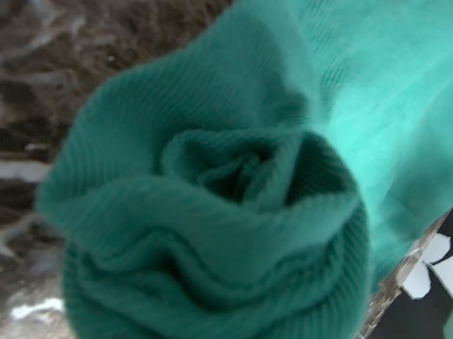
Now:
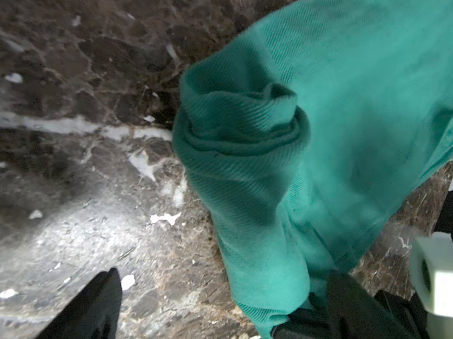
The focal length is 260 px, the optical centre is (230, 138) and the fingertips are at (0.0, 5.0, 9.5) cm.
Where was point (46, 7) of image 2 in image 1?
out of view
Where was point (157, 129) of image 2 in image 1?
[3, 162]
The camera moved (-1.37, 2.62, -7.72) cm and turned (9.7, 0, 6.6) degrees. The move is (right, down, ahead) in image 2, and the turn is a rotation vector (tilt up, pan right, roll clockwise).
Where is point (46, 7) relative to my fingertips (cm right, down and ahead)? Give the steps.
Match in image 1: out of view, so can't triangulate
Depth by eye ≈ 10.0 cm
Right of the camera ≈ -7.1 cm
Down from the camera ≈ -4.7 cm
Offset = (right, down, depth) − fingertips = (-7.1, -4.7, 10.0) − (0.0, 5.0, 9.5) = (-7.1, -9.7, 0.5) cm
Between the fingers? no
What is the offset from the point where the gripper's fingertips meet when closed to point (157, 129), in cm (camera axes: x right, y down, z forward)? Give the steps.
Match in image 1: (3, 162)
Lens distortion: small
Without the rotation = (3, 162) rotated by (-9.7, 0, -6.6) degrees = (1, 235)
Shift in x = 1 − 157 = -156 px
Pixels from centre = 1 − 230 = -229 px
Depth = (focal length × move right − pixels from centre × move ahead) / shift = (260 × (-1.37) − (-229) × (-7.72)) / (-156) = (-356.2 − 1767.88) / (-156) = -2124.08 / (-156) = 13.6 cm
Right of the camera = (x − centre x) × depth / focal length = (157 − 230) × 13.6 / 260 = -3.8 cm
Down from the camera = (y − centre y) × depth / focal length = (129 − 138) × 13.6 / 260 = -0.5 cm
Offset = (right, down, depth) − fingertips = (-3.8, -0.5, 13.6) − (0.0, 5.0, 9.5) = (-3.8, -5.5, 4.1) cm
Between the fingers? no
